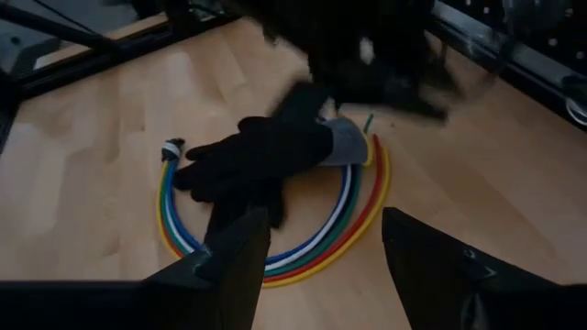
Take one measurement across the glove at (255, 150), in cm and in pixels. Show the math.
Actual size ≈ 19.4 cm
Opposite edges: (174, 177), (326, 127)
Size in pixels = √((326 - 174)² + (177 - 127)²) = 160 px
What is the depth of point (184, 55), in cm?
57.9
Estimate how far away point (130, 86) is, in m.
0.55
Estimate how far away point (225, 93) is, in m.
0.48
